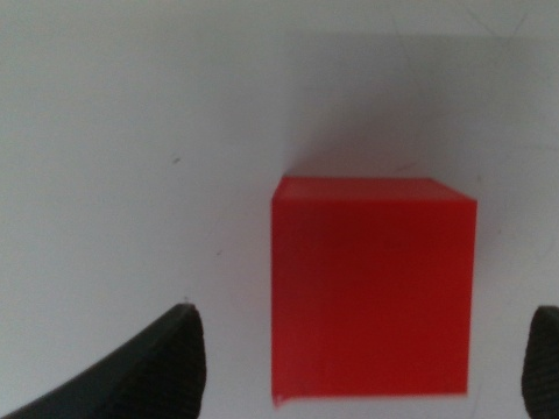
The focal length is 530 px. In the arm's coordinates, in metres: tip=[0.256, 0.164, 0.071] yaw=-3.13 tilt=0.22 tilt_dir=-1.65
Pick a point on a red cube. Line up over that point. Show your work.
Red cube: at (374, 234)
Where the gripper would land: (359, 326)
Offset right in the image ≈ 0.003 m
Offset up in the image ≈ 0.023 m
Image right, in the arm's axes = (cos(yaw), sin(yaw)) = (cos(-3.13), sin(-3.13)) = (-1.000, -0.012)
Image up, in the arm's axes = (-sin(yaw), cos(yaw)) = (0.012, -1.000)
Move = offset right · image right + offset up · image up = 0.003 · (-1.000, -0.012) + 0.023 · (0.012, -1.000) = (-0.003, -0.023) m
Target = tip + move = (0.256, 0.164) + (-0.003, -0.023) = (0.253, 0.141) m
Distance to move = √((-0.003)² + (-0.023)²) = 0.023 m
Lined up before moving (within 0.02 m)? 0.023 ≥ 0.02, so no
